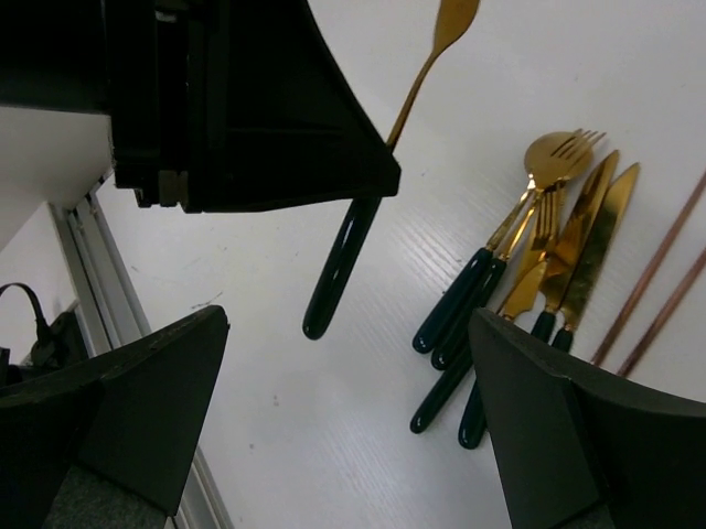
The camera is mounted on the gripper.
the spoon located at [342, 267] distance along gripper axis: 3.7 cm.
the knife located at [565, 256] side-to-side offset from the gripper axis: 13.3 cm to the right.
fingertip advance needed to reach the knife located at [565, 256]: 9.7 cm.
